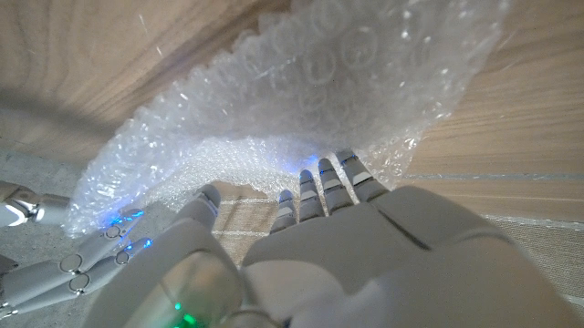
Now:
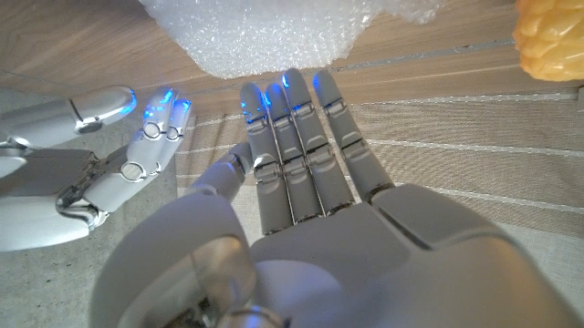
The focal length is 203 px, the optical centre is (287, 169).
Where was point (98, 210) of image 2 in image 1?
moved
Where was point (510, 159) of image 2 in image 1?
out of view
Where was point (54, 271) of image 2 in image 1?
out of view
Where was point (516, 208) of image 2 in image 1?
out of view
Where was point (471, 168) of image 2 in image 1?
out of view
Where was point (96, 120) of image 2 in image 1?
moved
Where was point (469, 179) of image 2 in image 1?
out of view
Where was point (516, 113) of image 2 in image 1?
out of view
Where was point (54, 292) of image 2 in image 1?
out of view
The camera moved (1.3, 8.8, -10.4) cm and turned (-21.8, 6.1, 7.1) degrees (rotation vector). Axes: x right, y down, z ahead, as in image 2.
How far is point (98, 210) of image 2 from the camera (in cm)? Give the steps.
Same point in image 1: it moved, so can't triangulate
Depth ≈ 15.0 cm
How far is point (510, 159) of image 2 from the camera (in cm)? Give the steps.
Same point in image 1: out of view, so can't triangulate
Depth ≈ 47.1 cm
